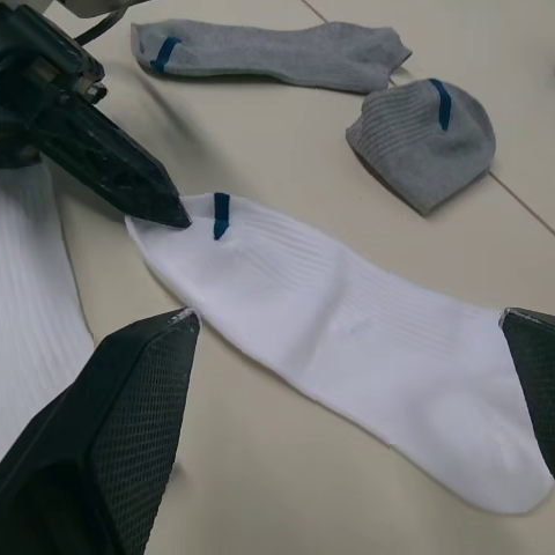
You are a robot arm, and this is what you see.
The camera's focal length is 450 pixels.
Sharing only one half of the picture, right or left, which half would mostly show the white sock at column 409, row 361?
=> right
Printing this photo line by line beginning at the top, would the white sock at column 409, row 361 start printing later than the grey sock at column 422, row 133?
=> yes
